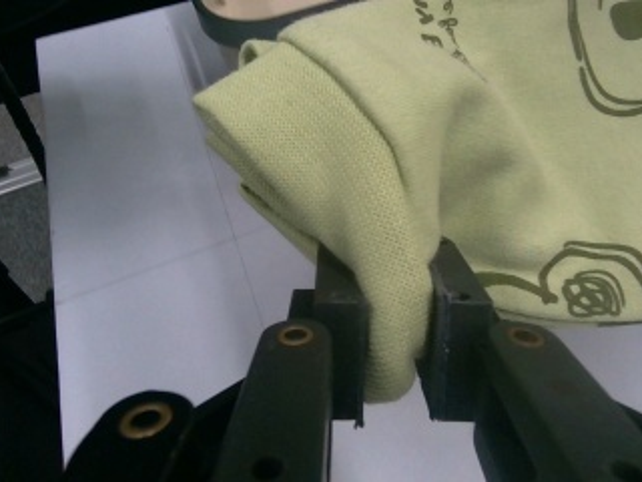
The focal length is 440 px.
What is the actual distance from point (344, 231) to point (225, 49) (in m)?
0.191

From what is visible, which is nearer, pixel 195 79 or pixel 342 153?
pixel 342 153

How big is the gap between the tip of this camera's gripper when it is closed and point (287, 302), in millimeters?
134

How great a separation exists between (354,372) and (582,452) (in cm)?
4.0

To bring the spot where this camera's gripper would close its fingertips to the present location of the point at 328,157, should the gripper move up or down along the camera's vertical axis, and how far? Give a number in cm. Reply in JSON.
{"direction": "up", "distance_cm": 2.2}

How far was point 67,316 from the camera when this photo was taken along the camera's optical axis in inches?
9.78

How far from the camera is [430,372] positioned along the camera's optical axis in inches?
3.22

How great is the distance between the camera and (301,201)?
3.41 inches

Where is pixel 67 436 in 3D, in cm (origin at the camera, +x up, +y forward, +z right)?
(-9.5, 21.7, -12.3)

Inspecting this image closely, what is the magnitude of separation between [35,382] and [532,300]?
296 mm

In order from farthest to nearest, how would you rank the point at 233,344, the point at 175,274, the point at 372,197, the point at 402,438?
1. the point at 175,274
2. the point at 233,344
3. the point at 402,438
4. the point at 372,197

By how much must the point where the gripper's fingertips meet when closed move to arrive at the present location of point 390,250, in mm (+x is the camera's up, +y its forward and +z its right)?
(5, -30, -1)

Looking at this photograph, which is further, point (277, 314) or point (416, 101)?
point (277, 314)

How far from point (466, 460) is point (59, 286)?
23.8cm

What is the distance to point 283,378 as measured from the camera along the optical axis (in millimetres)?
61

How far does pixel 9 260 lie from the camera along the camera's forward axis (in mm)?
1081

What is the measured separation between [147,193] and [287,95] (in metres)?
0.226

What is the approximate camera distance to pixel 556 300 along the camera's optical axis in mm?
106

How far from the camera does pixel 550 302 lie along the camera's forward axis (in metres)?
0.106

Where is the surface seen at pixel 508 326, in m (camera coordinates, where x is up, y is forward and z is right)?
(-0.015, 0.073, 0.032)

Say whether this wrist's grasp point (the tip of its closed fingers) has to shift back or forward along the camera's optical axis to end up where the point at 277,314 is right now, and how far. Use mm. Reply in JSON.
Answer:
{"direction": "forward", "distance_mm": 124}

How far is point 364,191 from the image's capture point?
82mm

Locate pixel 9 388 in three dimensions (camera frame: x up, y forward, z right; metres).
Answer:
(-0.085, 0.258, -0.179)

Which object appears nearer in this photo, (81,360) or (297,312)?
(297,312)

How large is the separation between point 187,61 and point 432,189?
0.312 metres

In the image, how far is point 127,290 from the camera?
253 mm

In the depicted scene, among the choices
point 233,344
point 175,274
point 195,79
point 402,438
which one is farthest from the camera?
point 195,79
